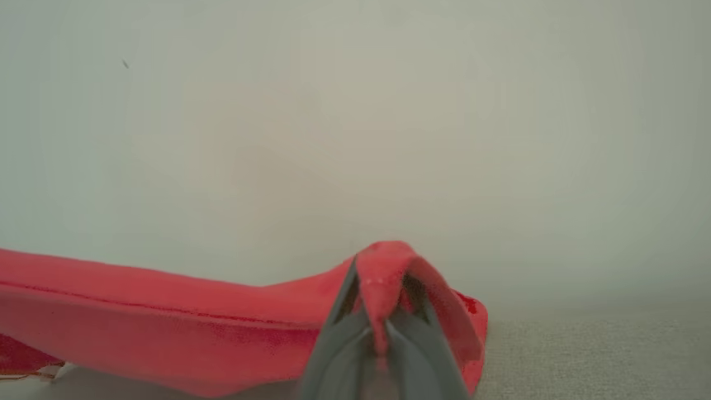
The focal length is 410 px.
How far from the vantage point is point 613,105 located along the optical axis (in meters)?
0.361

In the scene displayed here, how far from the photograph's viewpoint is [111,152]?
19.73 inches

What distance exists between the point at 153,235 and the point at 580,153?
1.676 ft

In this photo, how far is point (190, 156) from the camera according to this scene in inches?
18.89

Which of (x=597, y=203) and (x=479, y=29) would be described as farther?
(x=597, y=203)

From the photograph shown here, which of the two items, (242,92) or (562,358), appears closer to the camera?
(562,358)

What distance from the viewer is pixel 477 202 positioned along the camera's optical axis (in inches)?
16.91

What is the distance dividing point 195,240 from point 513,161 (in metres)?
0.393

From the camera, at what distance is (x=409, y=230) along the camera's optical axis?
1.514 feet

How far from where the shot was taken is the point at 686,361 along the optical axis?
0.765 ft

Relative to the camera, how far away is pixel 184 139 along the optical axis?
0.472 meters

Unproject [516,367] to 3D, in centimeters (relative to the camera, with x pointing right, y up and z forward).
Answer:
(10.8, -11.3, 26.1)

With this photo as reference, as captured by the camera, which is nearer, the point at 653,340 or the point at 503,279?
the point at 653,340

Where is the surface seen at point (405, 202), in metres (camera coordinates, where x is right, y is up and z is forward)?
(0.055, -0.004, 0.448)

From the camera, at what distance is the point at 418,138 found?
414 millimetres

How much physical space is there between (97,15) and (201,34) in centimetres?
11.2

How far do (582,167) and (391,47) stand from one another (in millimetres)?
221

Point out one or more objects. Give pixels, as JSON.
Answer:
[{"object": "garment", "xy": [114, 312]}]
